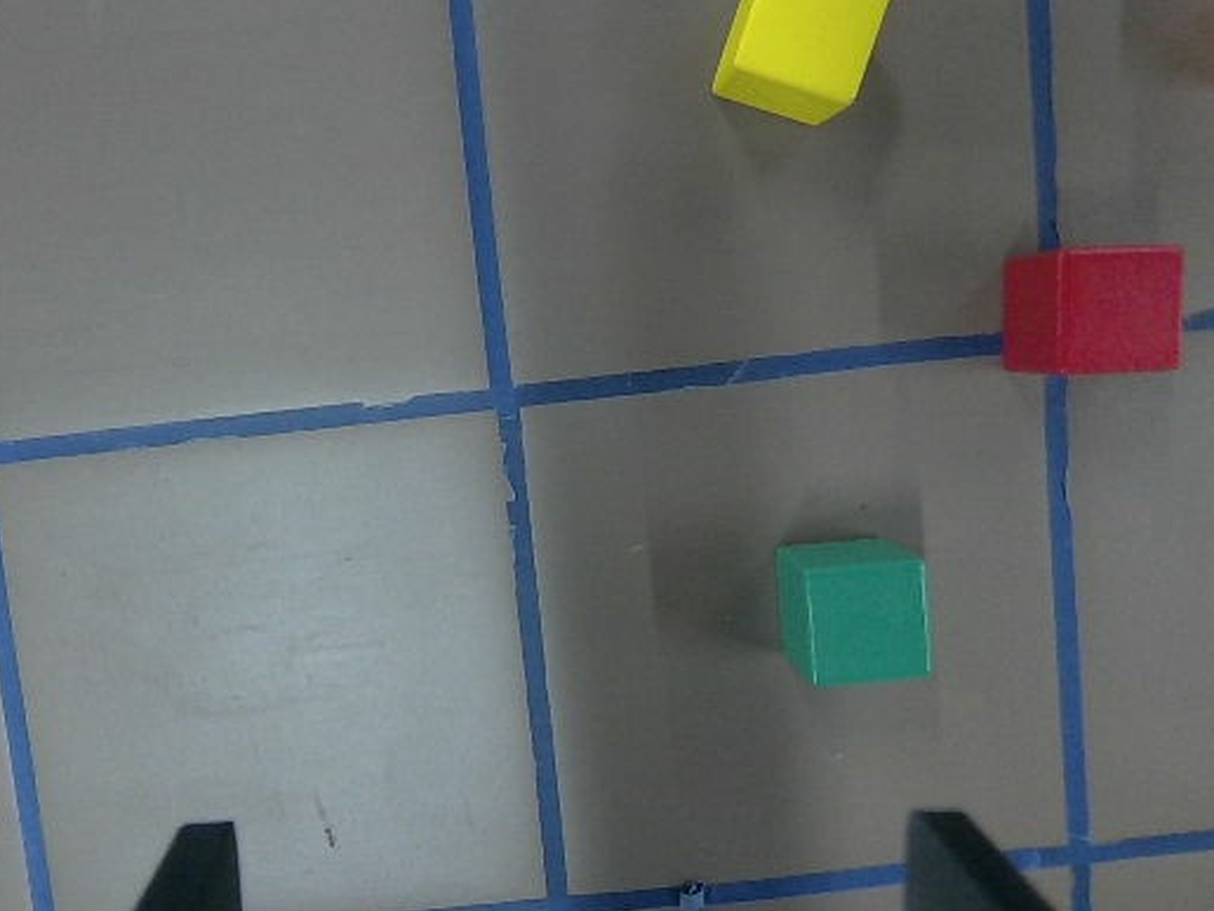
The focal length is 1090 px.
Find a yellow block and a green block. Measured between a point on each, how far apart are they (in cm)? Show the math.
Yellow block: pixel (810, 10), depth ≈ 41.3 cm
Green block: pixel (852, 596), depth ≈ 43.4 cm
Difference in the image plane ≈ 22.6 cm
Depth difference = 43.4 - 41.3 = 2.1 cm
Distance = √(difference in the image plane² + depth difference²) = √(22.6² + 2.1²) = 22.7 cm
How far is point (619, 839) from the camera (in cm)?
50.0
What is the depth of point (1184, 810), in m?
0.49
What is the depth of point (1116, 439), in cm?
47.8
